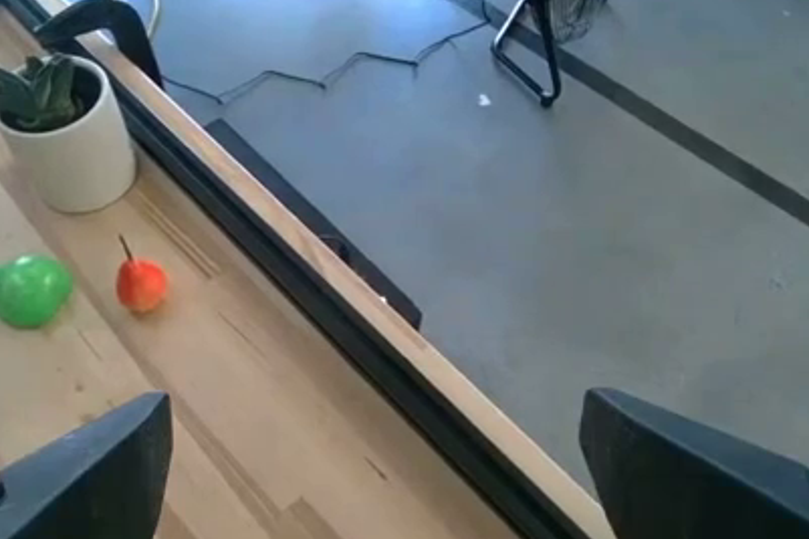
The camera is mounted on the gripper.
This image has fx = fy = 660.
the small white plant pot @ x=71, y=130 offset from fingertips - left 167 mm, then up 14 mm, then forward 312 mm
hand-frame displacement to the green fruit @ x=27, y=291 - left 195 mm, then down 79 mm, then forward 279 mm
